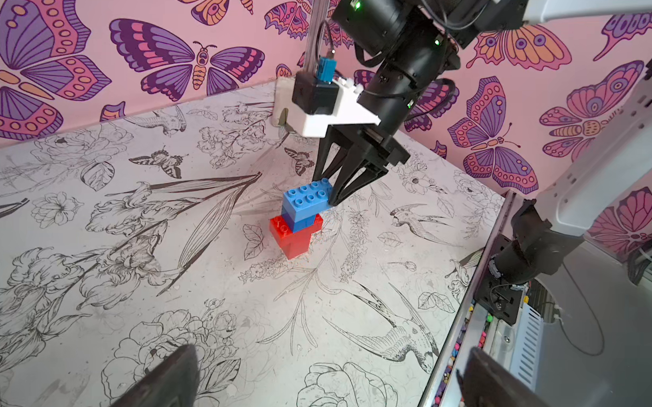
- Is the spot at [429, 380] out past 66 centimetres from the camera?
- no
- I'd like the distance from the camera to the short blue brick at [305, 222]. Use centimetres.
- I'd estimate 32.8 centimetres.
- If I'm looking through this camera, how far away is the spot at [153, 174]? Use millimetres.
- Estimated at 481 millimetres.
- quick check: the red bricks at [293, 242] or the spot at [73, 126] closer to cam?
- Should be the red bricks at [293, 242].
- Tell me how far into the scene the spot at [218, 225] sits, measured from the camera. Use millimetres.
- Around 442 millimetres.
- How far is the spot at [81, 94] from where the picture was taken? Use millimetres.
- Maybe 517 millimetres.
